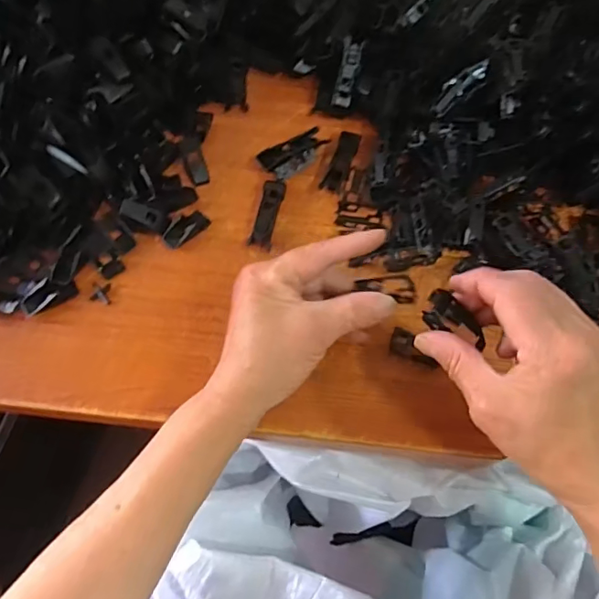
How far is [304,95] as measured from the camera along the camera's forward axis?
504mm

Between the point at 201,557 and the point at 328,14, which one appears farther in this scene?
the point at 328,14

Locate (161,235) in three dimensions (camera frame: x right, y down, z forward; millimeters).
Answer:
(-114, -53, 427)

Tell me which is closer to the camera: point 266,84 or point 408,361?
point 408,361

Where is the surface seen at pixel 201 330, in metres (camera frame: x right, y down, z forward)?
(-0.075, 0.024, 0.395)

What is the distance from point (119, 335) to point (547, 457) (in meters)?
0.296

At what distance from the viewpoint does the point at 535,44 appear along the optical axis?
1.338 feet

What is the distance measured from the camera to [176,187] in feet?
1.461

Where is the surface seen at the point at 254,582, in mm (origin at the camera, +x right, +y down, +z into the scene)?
(-35, 221, 406)

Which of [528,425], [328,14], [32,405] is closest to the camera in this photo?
[528,425]

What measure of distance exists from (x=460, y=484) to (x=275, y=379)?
204 mm

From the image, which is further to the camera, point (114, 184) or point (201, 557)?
point (114, 184)

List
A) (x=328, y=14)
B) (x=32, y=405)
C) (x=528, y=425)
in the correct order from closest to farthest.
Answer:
(x=528, y=425) < (x=32, y=405) < (x=328, y=14)

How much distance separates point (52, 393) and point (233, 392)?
15.1 centimetres

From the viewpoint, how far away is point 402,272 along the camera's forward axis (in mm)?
422

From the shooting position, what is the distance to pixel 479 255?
1.384 feet

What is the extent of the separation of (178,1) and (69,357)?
334mm

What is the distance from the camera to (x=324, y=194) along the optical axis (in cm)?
44.9

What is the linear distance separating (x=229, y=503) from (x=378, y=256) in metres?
0.234

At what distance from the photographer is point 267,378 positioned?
1.027ft

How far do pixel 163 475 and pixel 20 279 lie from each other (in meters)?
0.211

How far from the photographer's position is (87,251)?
410 mm

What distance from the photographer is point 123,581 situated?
290 millimetres
